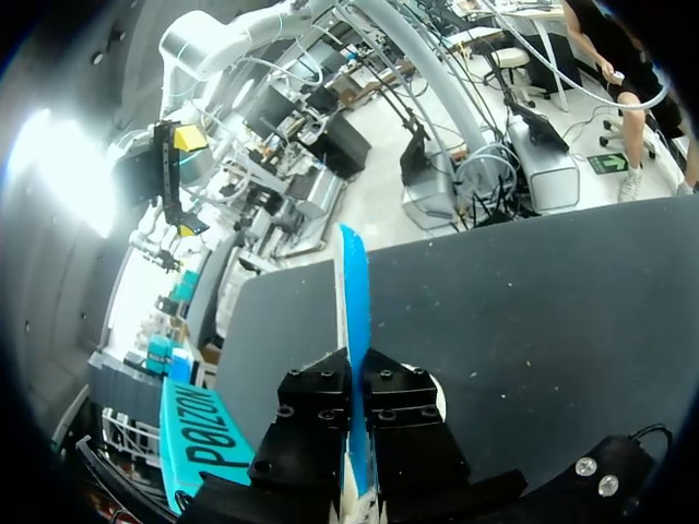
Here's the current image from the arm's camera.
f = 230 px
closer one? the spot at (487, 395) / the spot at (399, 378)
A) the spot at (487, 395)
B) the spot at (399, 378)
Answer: B
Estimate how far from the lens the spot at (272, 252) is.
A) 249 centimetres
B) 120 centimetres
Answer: A
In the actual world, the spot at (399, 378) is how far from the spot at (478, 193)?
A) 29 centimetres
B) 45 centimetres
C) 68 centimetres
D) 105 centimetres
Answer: D
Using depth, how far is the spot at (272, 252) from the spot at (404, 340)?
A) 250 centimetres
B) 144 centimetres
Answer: A
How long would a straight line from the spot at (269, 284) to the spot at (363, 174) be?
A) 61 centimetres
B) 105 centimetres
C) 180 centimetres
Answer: C
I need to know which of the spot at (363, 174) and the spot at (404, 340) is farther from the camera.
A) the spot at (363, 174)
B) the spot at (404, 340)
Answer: A
